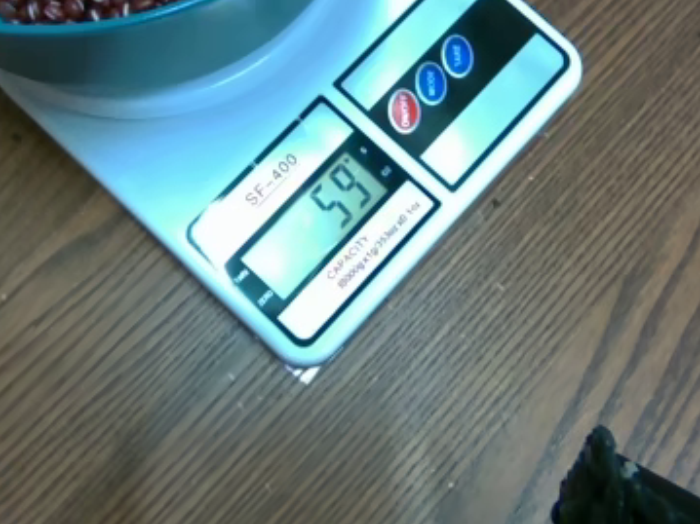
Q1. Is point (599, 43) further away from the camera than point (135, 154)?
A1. Yes.

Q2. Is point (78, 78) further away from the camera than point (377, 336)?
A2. No.

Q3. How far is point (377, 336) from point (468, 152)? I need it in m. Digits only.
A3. 0.070

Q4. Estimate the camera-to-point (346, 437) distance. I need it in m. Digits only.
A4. 0.211

